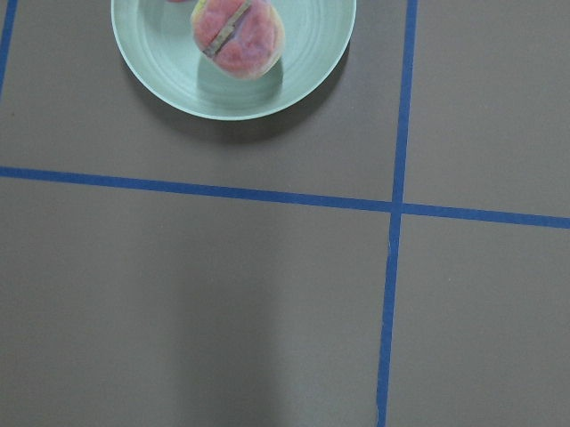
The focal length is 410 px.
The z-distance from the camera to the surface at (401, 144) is 40.6 centimeters.
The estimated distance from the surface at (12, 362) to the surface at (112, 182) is 19.8 centimeters.
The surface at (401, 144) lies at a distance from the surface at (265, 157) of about 13.4 centimeters.
